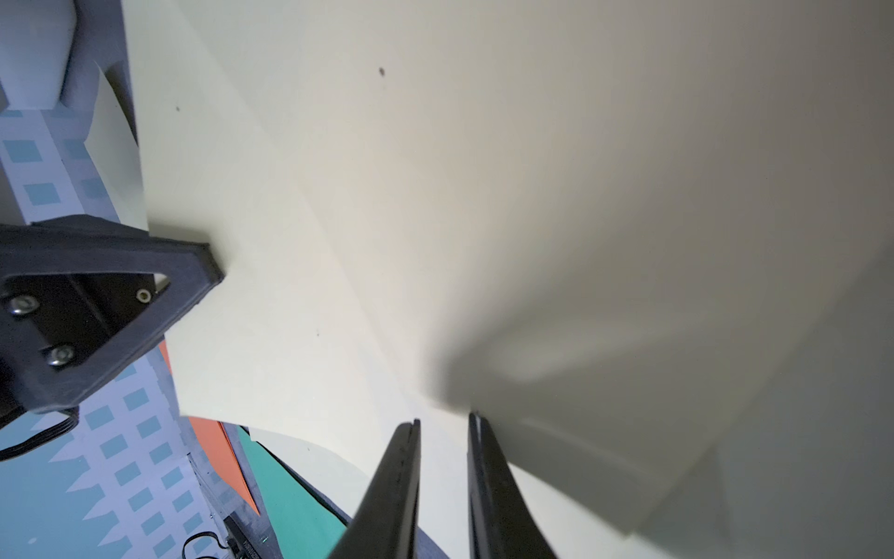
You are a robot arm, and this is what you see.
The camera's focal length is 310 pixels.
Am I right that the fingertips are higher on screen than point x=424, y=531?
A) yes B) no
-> A)
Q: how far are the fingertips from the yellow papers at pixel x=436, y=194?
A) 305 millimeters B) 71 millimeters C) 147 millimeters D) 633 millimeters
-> B)
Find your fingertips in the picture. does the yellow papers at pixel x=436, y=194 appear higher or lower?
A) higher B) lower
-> A)
